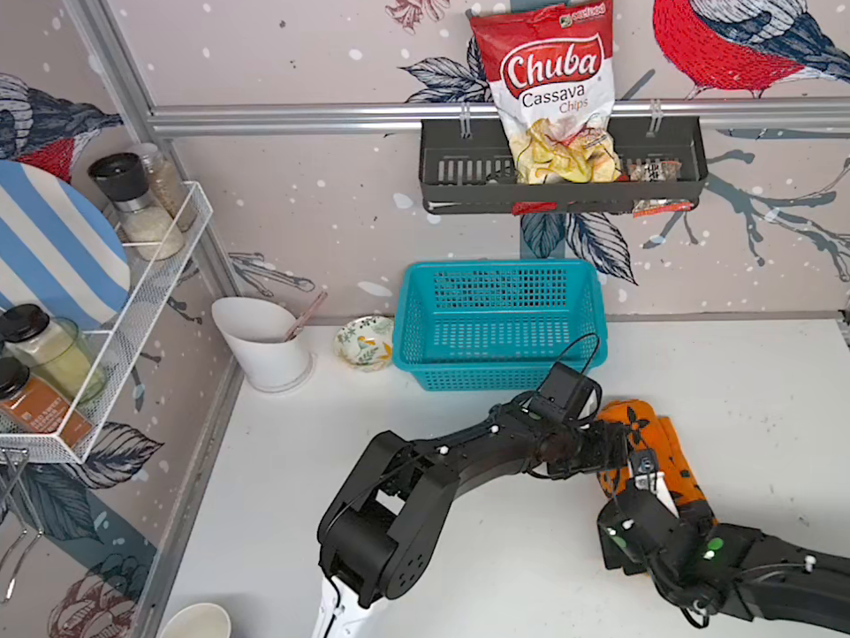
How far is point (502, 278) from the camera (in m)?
1.21
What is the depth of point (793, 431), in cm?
107.9
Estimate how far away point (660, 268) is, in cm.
122.5
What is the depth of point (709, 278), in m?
1.24
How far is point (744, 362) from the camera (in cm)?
117.1
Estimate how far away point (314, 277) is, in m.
1.22
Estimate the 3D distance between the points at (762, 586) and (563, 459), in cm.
35.2
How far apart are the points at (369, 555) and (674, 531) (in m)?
0.31
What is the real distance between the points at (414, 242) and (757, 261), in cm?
64.4
